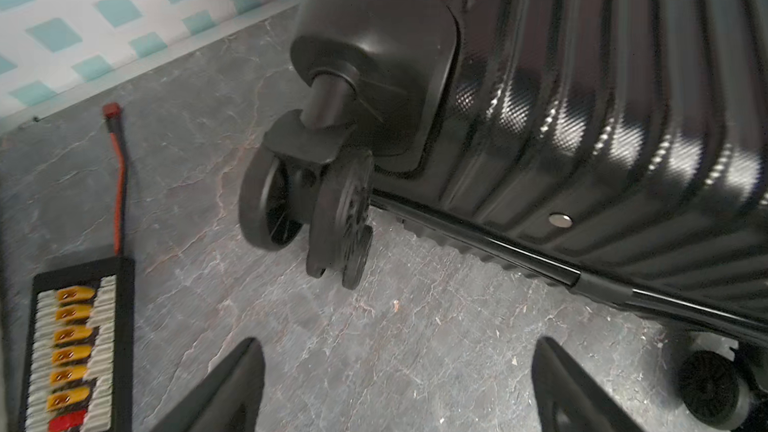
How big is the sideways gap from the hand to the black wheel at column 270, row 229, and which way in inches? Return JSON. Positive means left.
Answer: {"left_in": 2.0}
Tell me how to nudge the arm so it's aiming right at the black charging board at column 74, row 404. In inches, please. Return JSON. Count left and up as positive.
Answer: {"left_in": 9.3, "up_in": -6.7}
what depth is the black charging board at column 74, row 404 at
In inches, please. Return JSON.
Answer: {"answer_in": 9.9}
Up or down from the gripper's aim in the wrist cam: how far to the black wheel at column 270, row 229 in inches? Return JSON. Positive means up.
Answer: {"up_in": 0.2}
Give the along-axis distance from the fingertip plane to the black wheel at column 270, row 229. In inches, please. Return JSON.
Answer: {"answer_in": 2.0}
